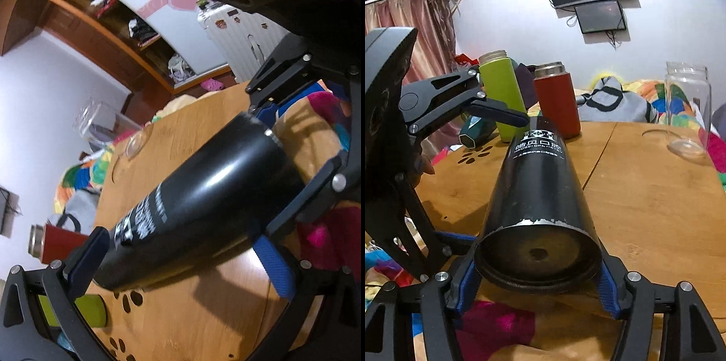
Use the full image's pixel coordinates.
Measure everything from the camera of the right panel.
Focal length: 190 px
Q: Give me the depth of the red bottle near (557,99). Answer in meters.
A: Along the camera's viewing axis, the red bottle near (557,99) is 0.285 meters out.
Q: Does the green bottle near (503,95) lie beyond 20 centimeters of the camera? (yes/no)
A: yes
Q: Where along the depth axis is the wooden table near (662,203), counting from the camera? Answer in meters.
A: Looking through the camera, the wooden table near (662,203) is about 0.155 meters away.
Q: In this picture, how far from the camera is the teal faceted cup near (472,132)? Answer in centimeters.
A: From where the picture was taken, the teal faceted cup near (472,132) is about 39.3 centimeters away.
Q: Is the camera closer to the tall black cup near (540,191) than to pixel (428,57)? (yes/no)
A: yes
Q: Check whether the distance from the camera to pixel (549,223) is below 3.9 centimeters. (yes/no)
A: no
